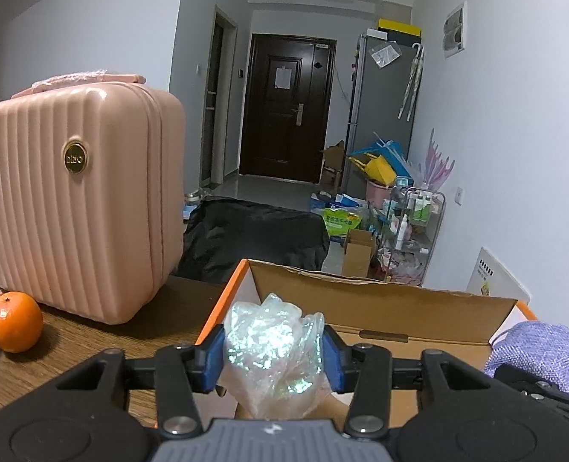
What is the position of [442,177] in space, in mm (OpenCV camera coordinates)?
(970, -343, 1784)

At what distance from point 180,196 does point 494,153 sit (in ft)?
4.500

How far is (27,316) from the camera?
22.0 centimetres

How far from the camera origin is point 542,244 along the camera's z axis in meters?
0.786

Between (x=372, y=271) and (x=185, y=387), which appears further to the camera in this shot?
(x=372, y=271)

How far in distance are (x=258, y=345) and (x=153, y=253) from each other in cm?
20.2

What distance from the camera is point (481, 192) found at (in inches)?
50.14

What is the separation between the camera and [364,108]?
254.8 cm

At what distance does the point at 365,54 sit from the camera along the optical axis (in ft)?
7.812

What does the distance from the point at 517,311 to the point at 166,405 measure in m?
0.383

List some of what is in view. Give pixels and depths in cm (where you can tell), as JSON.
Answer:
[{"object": "crumpled iridescent film wad", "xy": [274, 348]}, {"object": "box", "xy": [383, 306], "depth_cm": 32.0}]

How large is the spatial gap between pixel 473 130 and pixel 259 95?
3.484 metres

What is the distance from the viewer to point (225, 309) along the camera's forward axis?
0.243 m

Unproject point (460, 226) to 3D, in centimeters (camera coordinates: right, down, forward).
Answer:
(90.2, -3.7, 146.7)

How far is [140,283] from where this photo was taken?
0.279m

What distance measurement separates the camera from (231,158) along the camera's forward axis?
4.381 m

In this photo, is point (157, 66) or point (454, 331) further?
point (157, 66)

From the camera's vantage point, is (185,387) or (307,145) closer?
(185,387)
